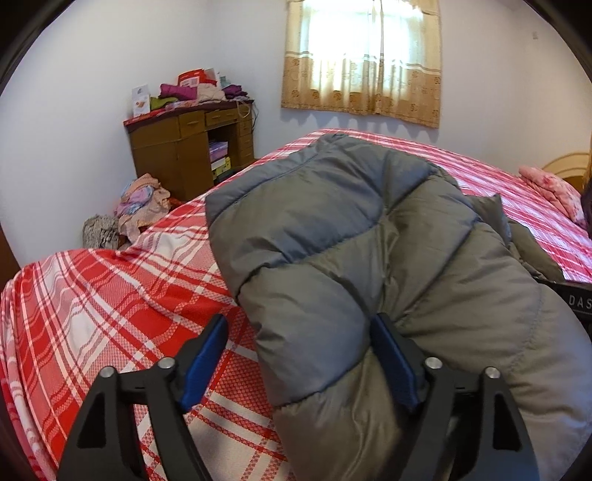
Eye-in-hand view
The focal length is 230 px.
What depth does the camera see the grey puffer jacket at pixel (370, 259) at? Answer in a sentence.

That's 0.113 metres.

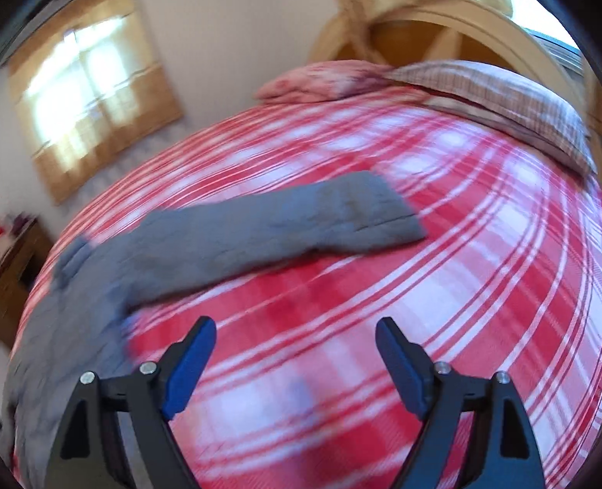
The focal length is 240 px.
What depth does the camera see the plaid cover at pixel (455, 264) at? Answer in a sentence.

That's 0.201 metres.

